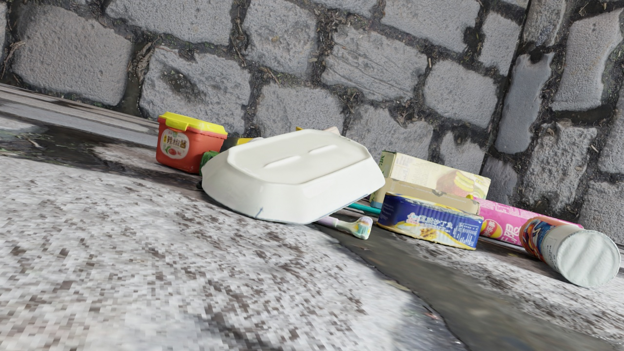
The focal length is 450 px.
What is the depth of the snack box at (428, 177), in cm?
91.6
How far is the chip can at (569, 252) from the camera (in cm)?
65.1
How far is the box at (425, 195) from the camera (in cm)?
76.0
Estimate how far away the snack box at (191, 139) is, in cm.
68.2
